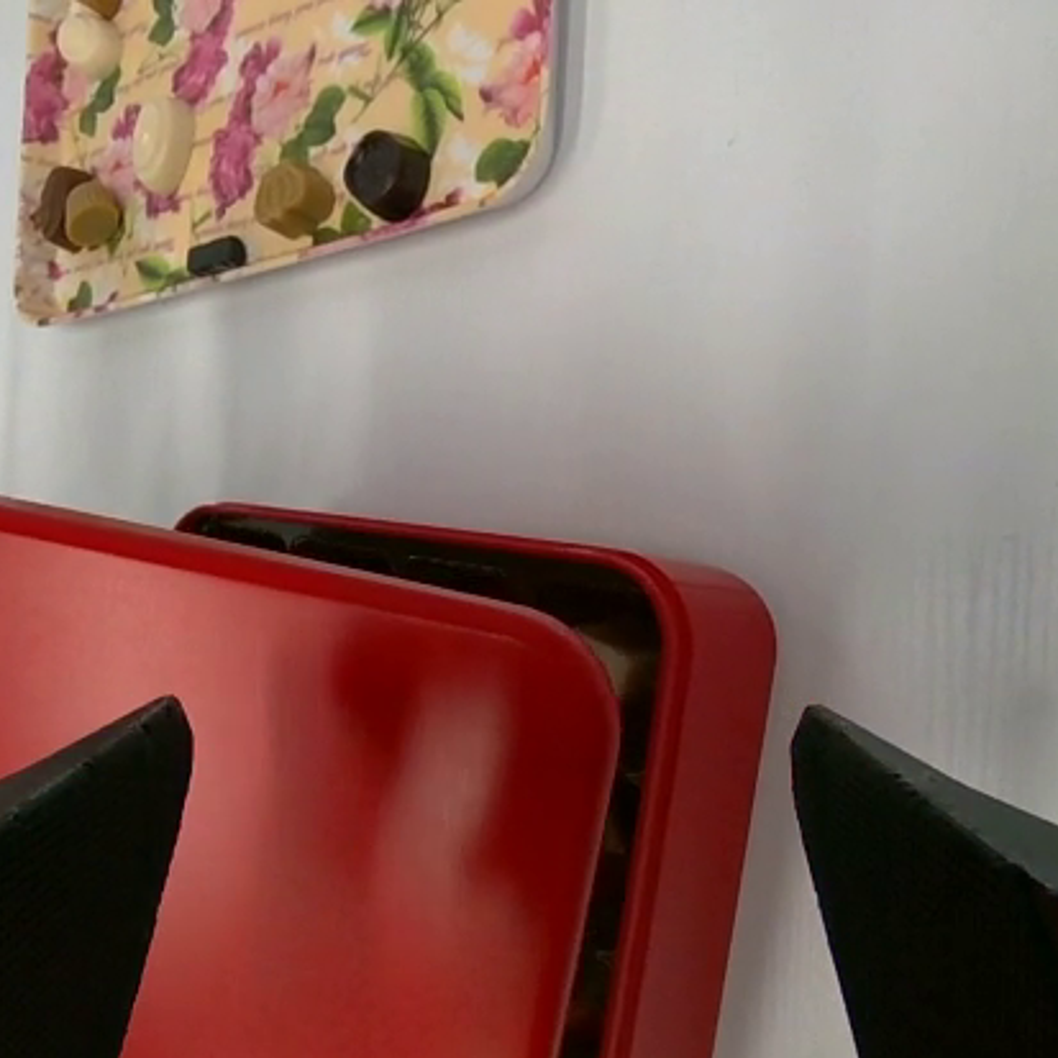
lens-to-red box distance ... 0.230 meters.
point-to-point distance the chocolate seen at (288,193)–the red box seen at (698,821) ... 0.259 meters.
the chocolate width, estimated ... 0.026 meters.
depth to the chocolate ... 0.351 meters.
